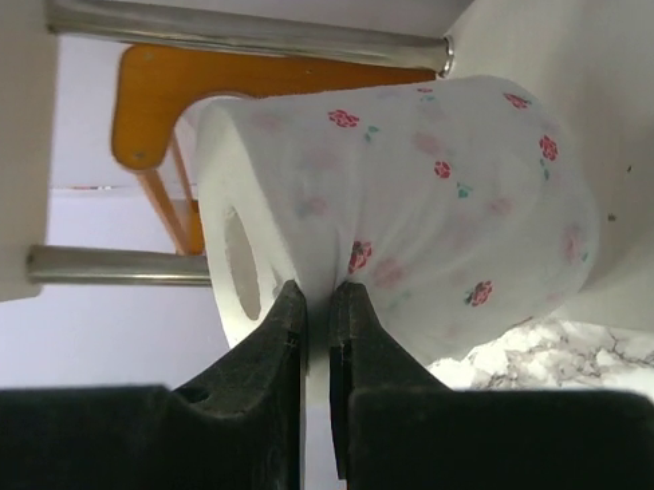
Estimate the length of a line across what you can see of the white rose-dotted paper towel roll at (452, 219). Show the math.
Physical span ≈ 14.3 cm
Edge pixels: (207, 242), (595, 207)
Span in the image = sqrt((595 - 207)^2 + (242 - 207)^2) = 390 px
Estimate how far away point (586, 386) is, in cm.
32.0
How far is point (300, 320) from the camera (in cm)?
11.1
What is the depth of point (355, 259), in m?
0.142
